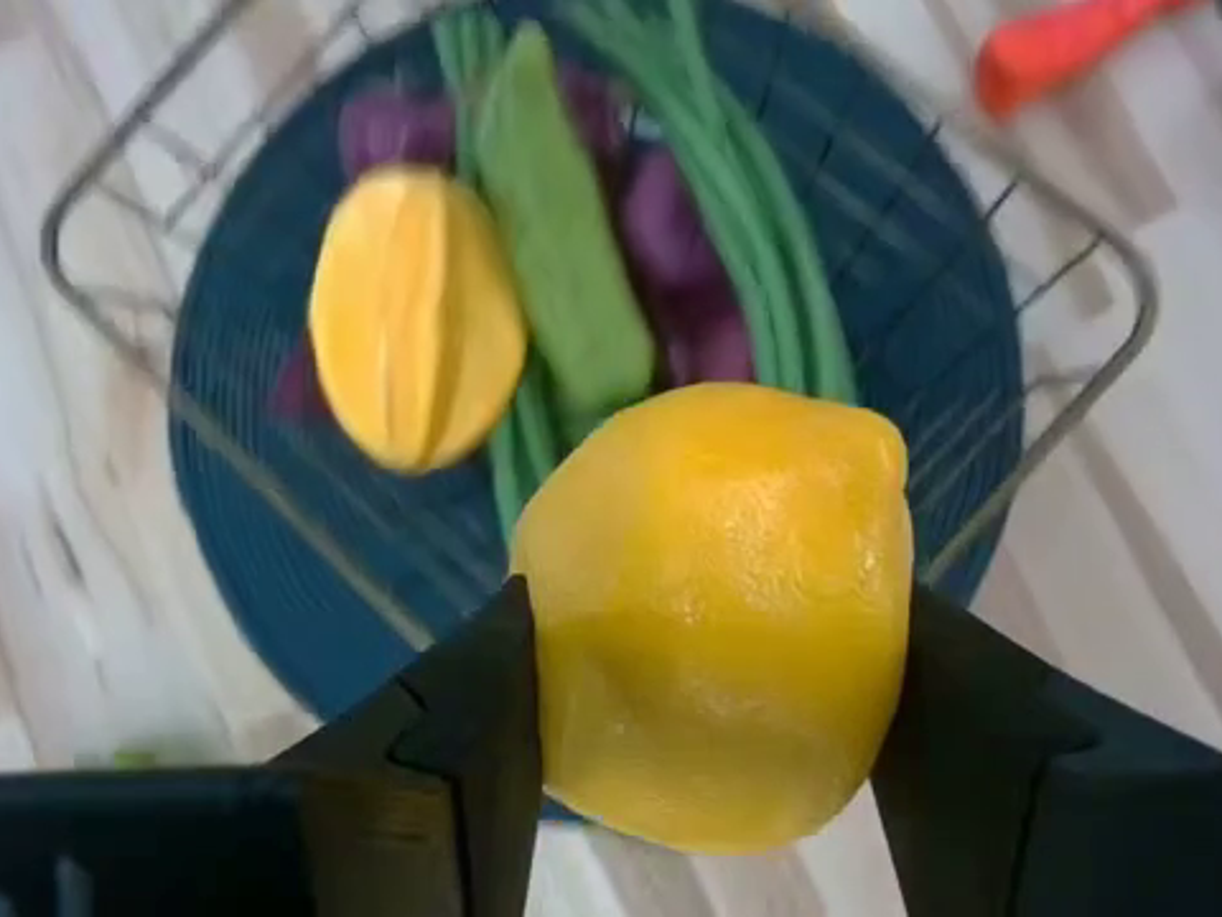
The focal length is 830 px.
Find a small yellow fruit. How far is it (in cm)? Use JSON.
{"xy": [714, 543], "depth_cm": 8.4}
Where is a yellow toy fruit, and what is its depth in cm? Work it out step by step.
Pixel: (418, 340)
Opposite edges: (373, 172), (451, 462)
Size in the image = √((451 - 373)² + (462 - 172)²) = 300 px
Actual size ≈ 10.1 cm
Depth = focal length × actual size / size in the image = 830 × 10.1 / 300 = 27.9 cm
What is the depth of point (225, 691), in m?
0.377
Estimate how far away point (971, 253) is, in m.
0.352
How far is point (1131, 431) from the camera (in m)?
0.342
